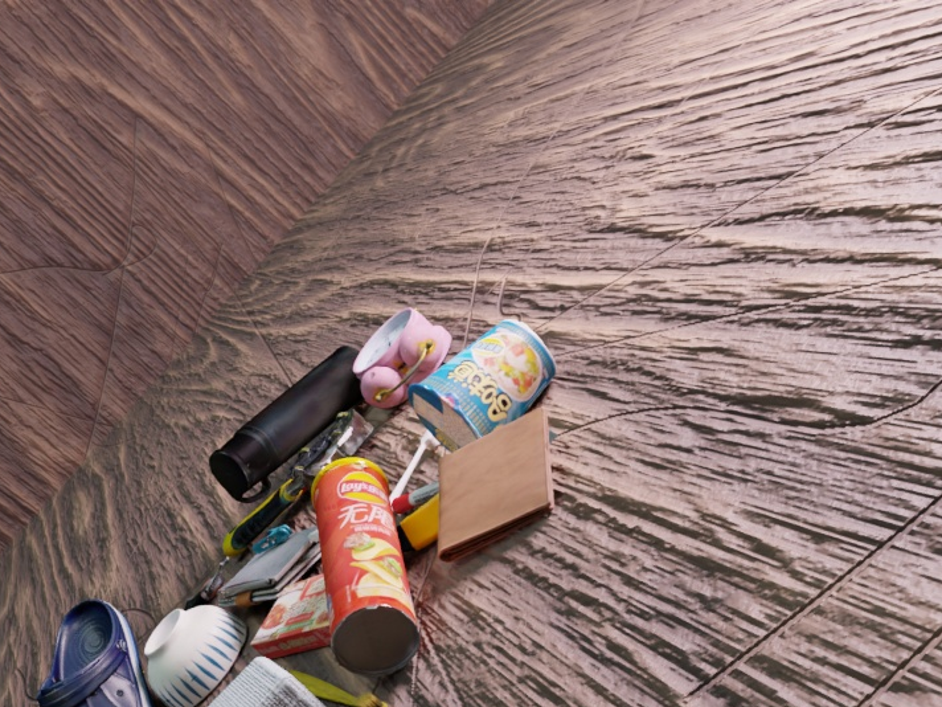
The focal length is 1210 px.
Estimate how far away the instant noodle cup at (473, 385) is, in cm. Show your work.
Edges: (427, 429), (545, 344)
Real size parallel to the image plane ≈ 13.0 cm
Size in the image = √((545 - 427)² + (429 - 344)²) = 145 px
Depth = focal length · real size / size in the image = 1210 · 13.0 / 145 = 108.5 cm
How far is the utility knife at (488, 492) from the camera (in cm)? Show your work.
Edges: (543, 409), (443, 556)
Real size parallel to the image plane ≈ 15.1 cm
Size in the image = √((543 - 443)² + (556 - 409)²) = 178 px
Depth = focal length · real size / size in the image = 1210 · 15.1 / 178 = 102.6 cm
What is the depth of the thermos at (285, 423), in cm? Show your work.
Edges: (215, 478), (358, 351)
Real size parallel to the image plane ≈ 22.9 cm
Size in the image = √((358 - 215)² + (478 - 351)²) = 191 px
Depth = focal length · real size / size in the image = 1210 · 22.9 / 191 = 145.1 cm
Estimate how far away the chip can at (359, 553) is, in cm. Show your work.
Edges: (352, 456), (379, 676)
Real size parallel to the image plane ≈ 18.4 cm
Size in the image = √((379 - 352)² + (676 - 456)²) = 222 px
Depth = focal length · real size / size in the image = 1210 · 18.4 / 222 = 100.3 cm
